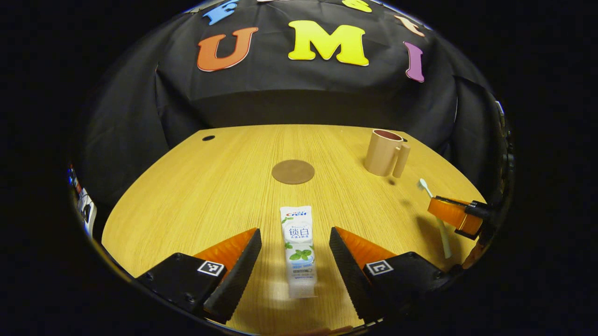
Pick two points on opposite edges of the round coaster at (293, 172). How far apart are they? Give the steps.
Physical size ≈ 9.0 cm
Edge pixels: (271, 172), (314, 172)
Apparent size = 314 - 271 = 43 px
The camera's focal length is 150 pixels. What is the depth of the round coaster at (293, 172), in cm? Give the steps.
Depth = focal length · physical size / apparent size = 150 · 9.0 / 43 = 31.4 cm
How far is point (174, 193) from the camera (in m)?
0.234
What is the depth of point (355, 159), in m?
0.366
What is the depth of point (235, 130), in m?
0.553
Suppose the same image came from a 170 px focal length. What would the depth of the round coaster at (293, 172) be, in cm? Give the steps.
Depth = focal length · physical size / apparent size = 170 · 9.0 / 43 = 35.6 cm
